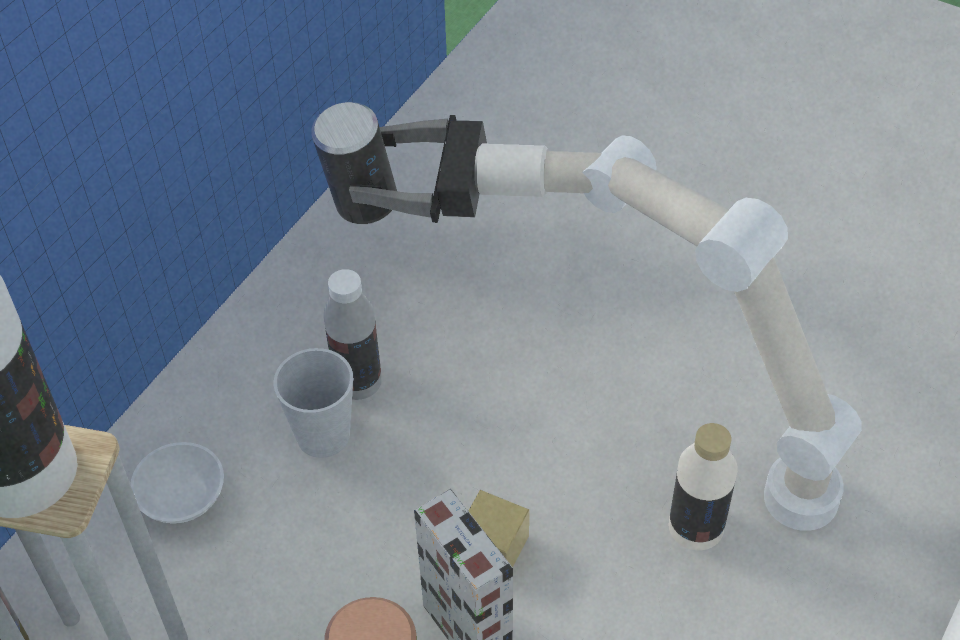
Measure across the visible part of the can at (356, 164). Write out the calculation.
Actual span ≈ 13.0 cm
Opposite edges: (336, 104), (375, 221)
Apparent span = sqrt((375 - 336)^2 + (221 - 104)^2) = 123 px
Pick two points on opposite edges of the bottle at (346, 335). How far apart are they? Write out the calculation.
Actual span ≈ 4.5 cm
Opposite edges: (327, 338), (375, 331)
Apparent span = sqrt((375 - 327)^2 + (338 - 331)^2) = 49 px
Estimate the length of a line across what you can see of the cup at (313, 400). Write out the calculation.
Actual span ≈ 10.5 cm
Opposite edges: (313, 348), (313, 456)
Apparent span = 456 - 348 = 108 px
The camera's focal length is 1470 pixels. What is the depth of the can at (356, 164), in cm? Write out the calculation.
Distance from the camera = focal length * actual span / apparent span = 1470 * 13.0 / 123 = 155.4 cm
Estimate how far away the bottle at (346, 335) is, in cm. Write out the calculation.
Distance from the camera = focal length * actual span / apparent span = 1470 * 4.5 / 49 = 135.0 cm
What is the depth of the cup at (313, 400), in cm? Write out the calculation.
Distance from the camera = focal length * actual span / apparent span = 1470 * 10.5 / 108 = 142.9 cm
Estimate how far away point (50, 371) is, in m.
1.782
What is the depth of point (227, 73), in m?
1.857
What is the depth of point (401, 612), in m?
1.186
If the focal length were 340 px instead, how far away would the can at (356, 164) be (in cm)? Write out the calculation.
Distance from the camera = focal length * actual span / apparent span = 340 * 13.0 / 123 = 35.9 cm
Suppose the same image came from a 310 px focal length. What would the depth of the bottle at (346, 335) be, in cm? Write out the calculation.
Distance from the camera = focal length * actual span / apparent span = 310 * 4.5 / 49 = 28.5 cm
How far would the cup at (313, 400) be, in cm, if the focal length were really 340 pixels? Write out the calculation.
Distance from the camera = focal length * actual span / apparent span = 340 * 10.5 / 108 = 33.1 cm
